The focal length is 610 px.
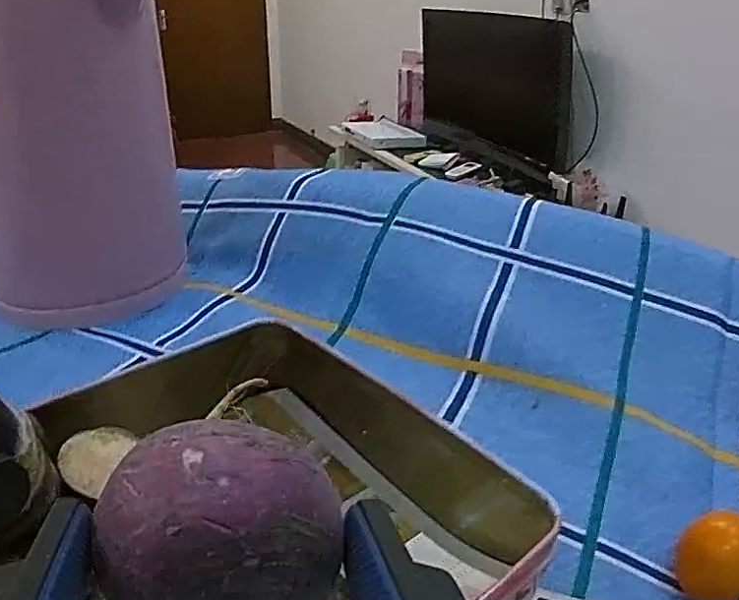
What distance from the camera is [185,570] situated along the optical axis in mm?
92

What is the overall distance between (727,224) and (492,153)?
0.825 m

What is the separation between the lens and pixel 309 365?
24.6 cm

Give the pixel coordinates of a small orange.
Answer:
[719, 556]

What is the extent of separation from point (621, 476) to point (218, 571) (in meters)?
0.205

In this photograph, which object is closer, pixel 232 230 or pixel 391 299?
pixel 391 299

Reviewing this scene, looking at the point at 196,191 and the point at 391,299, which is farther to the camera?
the point at 196,191

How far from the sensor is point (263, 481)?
10.2cm

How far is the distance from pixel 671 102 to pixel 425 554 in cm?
155.9

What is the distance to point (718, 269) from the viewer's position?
0.317 meters

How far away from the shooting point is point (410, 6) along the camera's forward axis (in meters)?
2.461

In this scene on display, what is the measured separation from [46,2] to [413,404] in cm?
26.4

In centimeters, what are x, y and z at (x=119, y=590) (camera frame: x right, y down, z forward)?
(-4.4, 5.4, 9.5)

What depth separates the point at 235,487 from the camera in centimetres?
9.9

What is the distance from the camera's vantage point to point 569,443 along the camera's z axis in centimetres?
26.0

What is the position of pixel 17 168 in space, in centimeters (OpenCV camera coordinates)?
(-19.0, -7.8, 28.9)

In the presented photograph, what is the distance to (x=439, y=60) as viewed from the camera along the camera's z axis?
209.2 cm

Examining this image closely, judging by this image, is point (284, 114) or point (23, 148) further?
point (284, 114)

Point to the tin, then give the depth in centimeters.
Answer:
[493, 495], 18.5 centimeters

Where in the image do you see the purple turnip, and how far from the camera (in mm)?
(216,540), 94 mm
